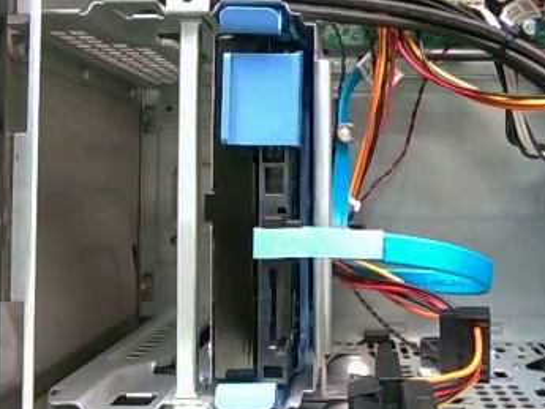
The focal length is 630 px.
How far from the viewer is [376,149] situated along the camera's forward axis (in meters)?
0.327

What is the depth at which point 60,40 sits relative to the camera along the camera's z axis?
22.1 cm

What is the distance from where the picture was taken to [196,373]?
0.610ft

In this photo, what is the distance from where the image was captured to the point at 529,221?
0.318 metres

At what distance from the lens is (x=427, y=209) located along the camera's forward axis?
324 mm

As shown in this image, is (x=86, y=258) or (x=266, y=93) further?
(x=86, y=258)

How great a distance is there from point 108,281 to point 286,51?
147mm

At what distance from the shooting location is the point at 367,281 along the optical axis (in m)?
0.222

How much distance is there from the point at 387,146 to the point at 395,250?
0.558 feet

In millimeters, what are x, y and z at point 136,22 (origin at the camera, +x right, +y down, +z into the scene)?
(-42, -57, 197)

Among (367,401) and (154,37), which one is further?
(154,37)

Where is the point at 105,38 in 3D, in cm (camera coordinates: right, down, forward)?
(-5.7, -5.7, 21.8)

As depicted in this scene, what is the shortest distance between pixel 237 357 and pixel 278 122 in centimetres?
6.8

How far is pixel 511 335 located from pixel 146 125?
0.726ft

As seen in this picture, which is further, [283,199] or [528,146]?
[528,146]

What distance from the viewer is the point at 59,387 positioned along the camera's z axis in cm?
20.1

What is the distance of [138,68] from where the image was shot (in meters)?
0.279

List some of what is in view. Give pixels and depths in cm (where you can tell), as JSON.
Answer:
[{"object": "blue flat cable", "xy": [403, 253]}, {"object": "disk", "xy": [234, 300], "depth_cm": 18.4}]
